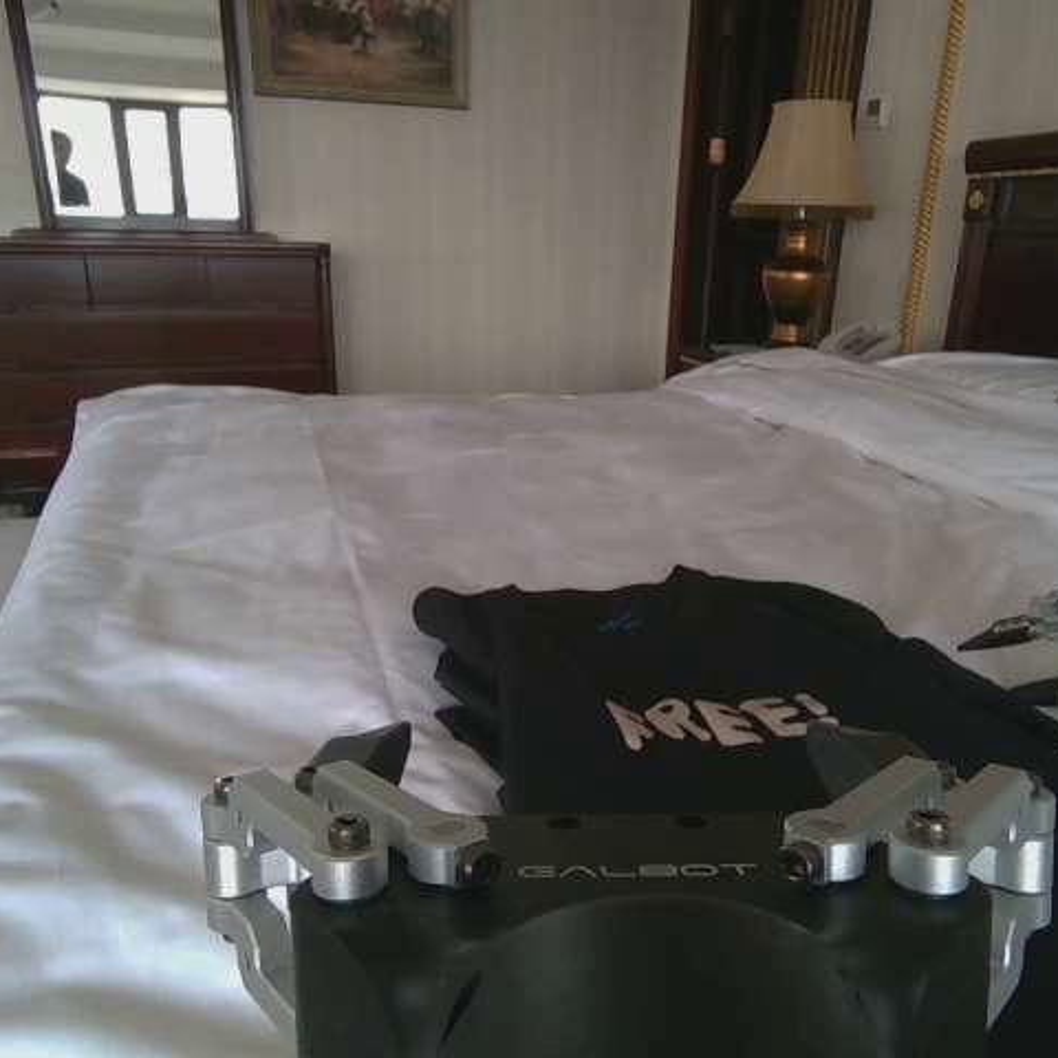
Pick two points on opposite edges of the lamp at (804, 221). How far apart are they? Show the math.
Actual span ≈ 57.8 cm
Endpoints: (779, 102), (820, 296)
Apparent span = √((820 - 779)² + (296 - 102)²) = 198 px
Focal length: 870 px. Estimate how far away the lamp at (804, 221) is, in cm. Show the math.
Depth = focal length · actual span / apparent span = 870 · 57.8 / 198 = 254.0 cm
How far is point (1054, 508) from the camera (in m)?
1.061
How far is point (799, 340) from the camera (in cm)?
278.3
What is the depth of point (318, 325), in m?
3.039
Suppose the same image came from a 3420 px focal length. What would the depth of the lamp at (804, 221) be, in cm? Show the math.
Depth = focal length · actual span / apparent span = 3420 · 57.8 / 198 = 998.4 cm
